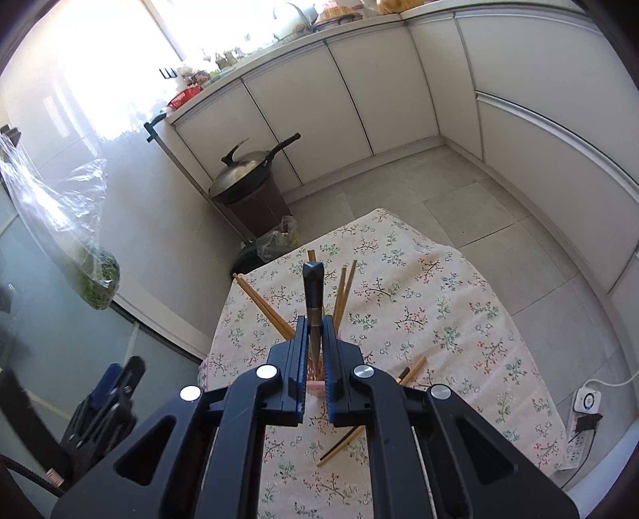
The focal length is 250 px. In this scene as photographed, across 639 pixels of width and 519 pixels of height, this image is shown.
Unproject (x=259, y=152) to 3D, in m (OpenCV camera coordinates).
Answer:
(-0.239, -0.476, 0.957)

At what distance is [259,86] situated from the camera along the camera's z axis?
0.862 meters

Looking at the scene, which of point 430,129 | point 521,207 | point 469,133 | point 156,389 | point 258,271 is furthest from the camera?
point 430,129

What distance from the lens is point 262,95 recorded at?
0.894 m

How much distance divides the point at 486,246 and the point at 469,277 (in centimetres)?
42.1

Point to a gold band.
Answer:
(315, 313)

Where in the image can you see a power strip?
(574, 450)

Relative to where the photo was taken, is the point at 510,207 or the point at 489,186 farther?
the point at 489,186

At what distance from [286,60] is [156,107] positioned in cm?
65.0

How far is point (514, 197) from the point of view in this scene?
721 mm

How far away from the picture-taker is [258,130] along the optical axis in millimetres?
1013

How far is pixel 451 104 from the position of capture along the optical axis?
0.796m

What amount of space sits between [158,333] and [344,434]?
1.453 ft

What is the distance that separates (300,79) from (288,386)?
116.0 centimetres

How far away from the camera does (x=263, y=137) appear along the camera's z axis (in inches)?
40.94

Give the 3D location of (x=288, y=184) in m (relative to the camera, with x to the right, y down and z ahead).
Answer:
(-0.140, -0.418, 1.249)

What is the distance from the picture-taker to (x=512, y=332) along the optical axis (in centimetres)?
28.8

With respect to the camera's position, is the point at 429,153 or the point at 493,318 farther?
the point at 429,153

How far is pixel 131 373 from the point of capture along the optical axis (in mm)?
150

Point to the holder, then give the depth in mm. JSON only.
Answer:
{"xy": [316, 385], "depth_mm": 293}
